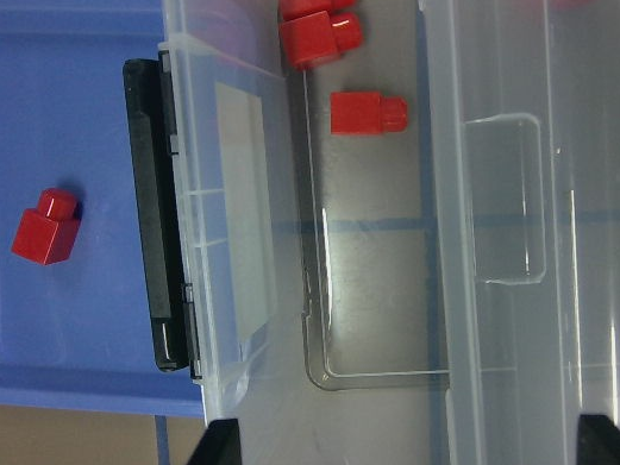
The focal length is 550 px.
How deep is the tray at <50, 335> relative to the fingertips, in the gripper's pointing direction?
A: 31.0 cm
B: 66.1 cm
A
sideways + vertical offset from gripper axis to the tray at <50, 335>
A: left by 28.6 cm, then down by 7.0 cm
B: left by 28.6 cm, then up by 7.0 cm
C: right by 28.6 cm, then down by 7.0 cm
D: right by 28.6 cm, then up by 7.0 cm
A
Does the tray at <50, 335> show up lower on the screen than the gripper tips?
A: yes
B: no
B
